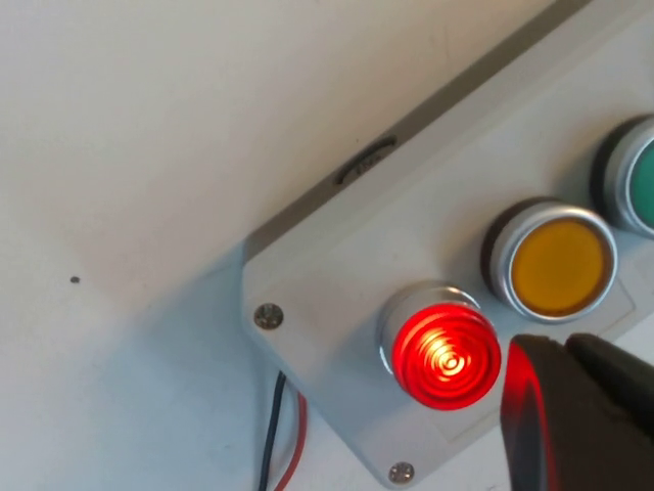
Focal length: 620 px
distance between the spot at pixel (499, 436) and the spot at pixel (278, 283) (inches): 5
the spot at pixel (289, 143) depth estimate (inches): 8
the spot at pixel (259, 43) range from camera (inches): 8
spatial distance the spot at pixel (9, 296) to the spot at pixel (604, 317) (inches): 7
